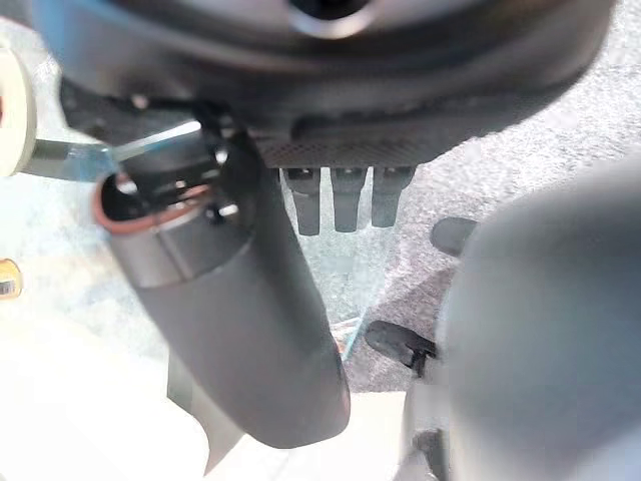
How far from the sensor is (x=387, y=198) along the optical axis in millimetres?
131

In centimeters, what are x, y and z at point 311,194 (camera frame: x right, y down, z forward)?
(-0.3, -2.3, 12.8)

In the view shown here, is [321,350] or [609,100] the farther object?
[609,100]

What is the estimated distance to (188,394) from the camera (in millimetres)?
440

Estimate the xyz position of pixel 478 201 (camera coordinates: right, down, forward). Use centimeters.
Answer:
(28.9, -8.6, 55.2)

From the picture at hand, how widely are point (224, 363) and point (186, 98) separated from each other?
1.95 inches

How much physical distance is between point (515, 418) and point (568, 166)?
57.3 centimetres

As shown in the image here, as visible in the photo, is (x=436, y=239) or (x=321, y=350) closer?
(x=321, y=350)

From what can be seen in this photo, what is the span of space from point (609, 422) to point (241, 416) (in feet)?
0.403

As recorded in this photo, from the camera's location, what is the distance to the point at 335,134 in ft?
0.205

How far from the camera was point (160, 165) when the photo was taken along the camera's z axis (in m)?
0.049

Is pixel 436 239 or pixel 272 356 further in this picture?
pixel 436 239

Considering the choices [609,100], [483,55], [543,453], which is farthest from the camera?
[609,100]

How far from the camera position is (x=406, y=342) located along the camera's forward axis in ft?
2.008

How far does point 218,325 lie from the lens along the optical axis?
0.057 meters

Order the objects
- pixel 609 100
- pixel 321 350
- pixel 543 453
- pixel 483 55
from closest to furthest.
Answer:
pixel 483 55 < pixel 321 350 < pixel 543 453 < pixel 609 100

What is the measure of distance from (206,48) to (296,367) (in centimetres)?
6.2

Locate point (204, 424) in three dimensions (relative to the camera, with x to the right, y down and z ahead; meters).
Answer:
(-0.160, 0.244, 0.422)

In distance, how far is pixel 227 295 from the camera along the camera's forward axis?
0.179ft

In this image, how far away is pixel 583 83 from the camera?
19.72 inches

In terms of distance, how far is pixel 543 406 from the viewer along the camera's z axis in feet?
0.392

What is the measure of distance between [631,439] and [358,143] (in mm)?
127

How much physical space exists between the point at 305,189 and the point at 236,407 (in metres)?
0.078
